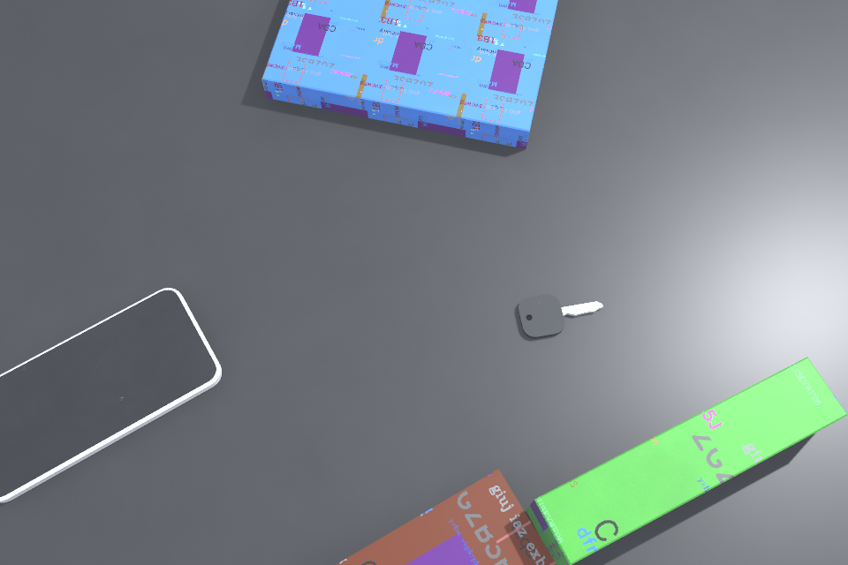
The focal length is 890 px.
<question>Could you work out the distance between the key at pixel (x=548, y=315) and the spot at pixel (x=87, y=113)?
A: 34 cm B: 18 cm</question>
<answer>A</answer>
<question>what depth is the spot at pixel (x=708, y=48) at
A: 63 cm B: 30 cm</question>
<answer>A</answer>
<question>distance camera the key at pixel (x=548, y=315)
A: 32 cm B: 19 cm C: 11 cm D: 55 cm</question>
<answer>D</answer>
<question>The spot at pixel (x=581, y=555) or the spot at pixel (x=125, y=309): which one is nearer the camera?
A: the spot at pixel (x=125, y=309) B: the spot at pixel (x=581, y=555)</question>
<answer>B</answer>
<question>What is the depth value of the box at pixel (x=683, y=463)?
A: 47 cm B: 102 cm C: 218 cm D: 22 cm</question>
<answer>A</answer>
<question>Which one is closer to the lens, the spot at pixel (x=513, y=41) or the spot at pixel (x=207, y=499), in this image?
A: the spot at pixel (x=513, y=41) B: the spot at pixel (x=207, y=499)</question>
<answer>B</answer>
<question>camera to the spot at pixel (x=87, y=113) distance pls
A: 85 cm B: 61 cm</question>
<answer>B</answer>
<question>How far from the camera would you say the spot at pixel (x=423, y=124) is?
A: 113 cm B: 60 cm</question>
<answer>B</answer>
